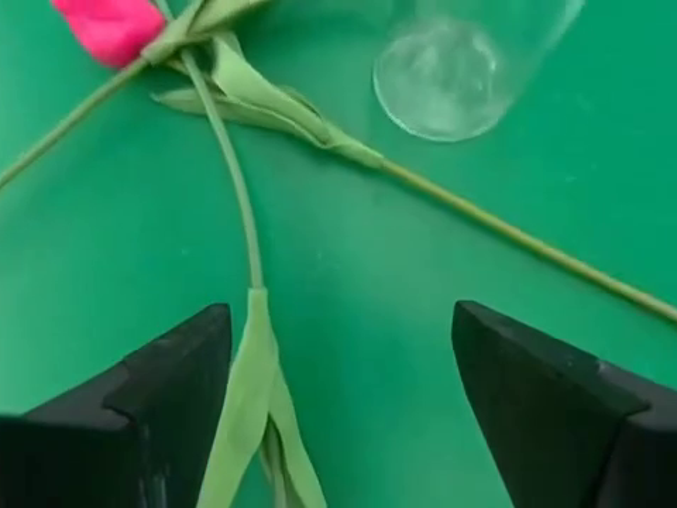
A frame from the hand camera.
By my estimate, the surface at (131, 51) is 7.3 inches from the camera.
By my estimate, the surface at (512, 370) is 3.3 inches from the camera.
By my estimate, the surface at (553, 453) is 3.0 inches from the camera.
By my estimate, the surface at (576, 47) is 8.1 inches from the camera.
By my estimate, the surface at (487, 126) is 7.8 inches from the camera.
By my estimate, the surface at (47, 371) is 6.9 inches from the camera.
